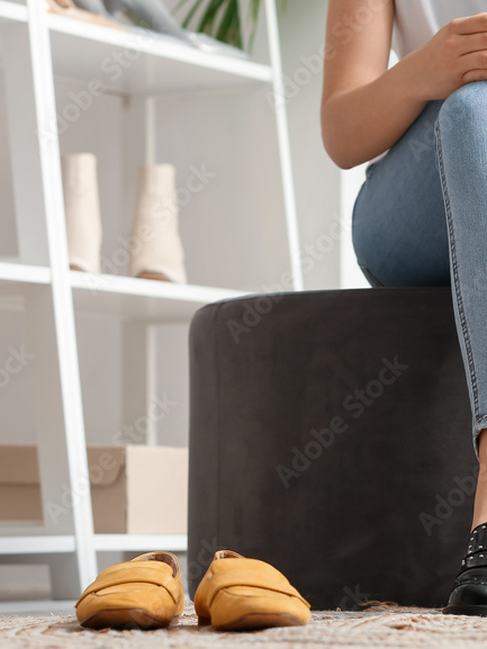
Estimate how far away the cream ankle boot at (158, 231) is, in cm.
414.2
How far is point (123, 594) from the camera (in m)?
2.635
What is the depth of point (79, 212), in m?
3.949
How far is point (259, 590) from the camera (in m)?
2.596
